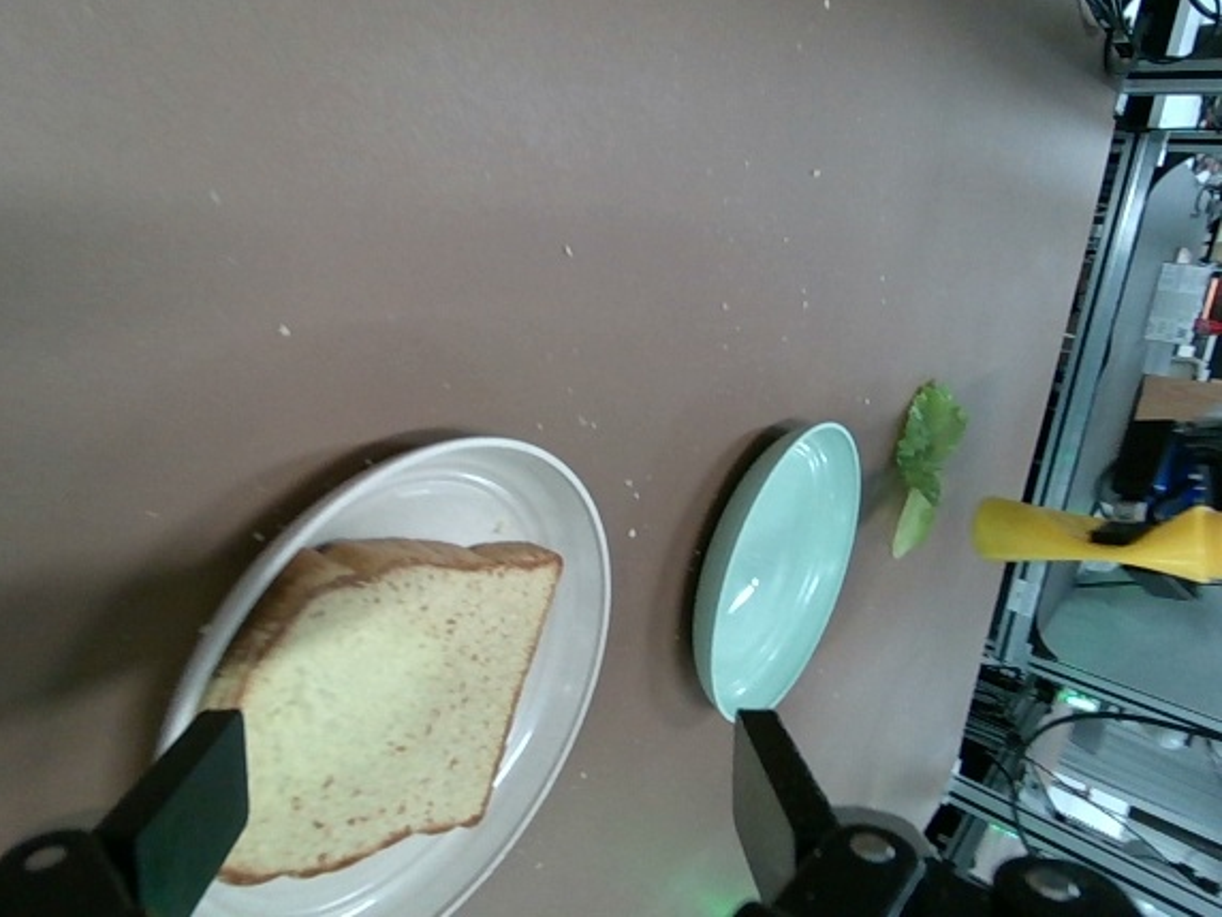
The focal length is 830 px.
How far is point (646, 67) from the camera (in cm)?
33.9
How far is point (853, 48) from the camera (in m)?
0.480
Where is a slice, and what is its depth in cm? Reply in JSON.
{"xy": [374, 670], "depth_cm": 27.1}
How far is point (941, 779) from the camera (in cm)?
138.9
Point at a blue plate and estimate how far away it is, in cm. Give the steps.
Pixel: (778, 554)
Endpoints: (722, 712), (826, 424)
Size in pixels = √((826 - 722)² + (712 - 424)²) = 306 px
True size ≈ 19.3 cm
Depth = focal length · true size / size in pixels = 830 · 19.3 / 306 = 52.3 cm
